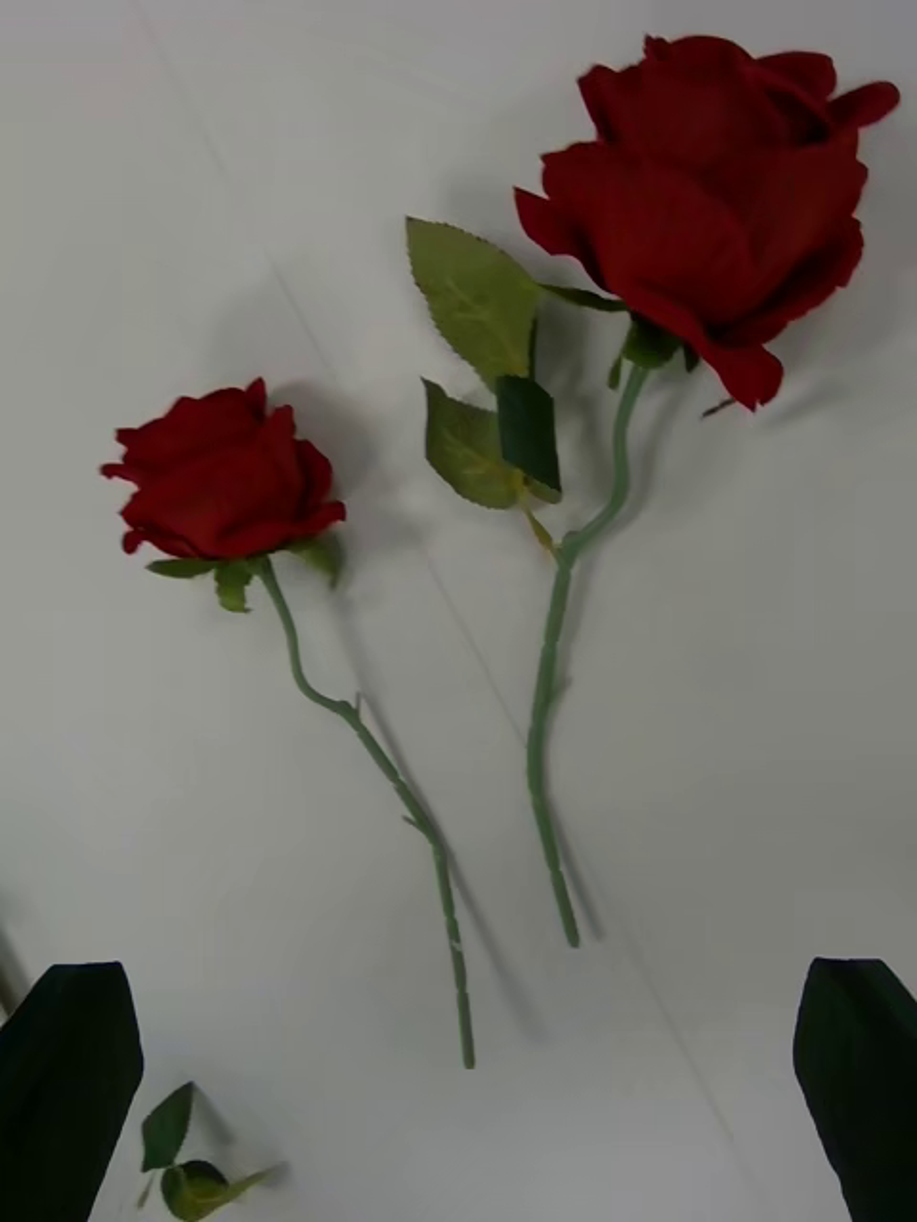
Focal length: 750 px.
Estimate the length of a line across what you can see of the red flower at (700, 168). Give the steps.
Real size ≈ 8.3 cm
Endpoints: (581, 90), (854, 268)
Size in pixels = √((854 - 581)² + (268 - 90)²) = 326 px
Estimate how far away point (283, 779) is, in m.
0.374
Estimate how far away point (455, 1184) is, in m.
0.394
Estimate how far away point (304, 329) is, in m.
0.302
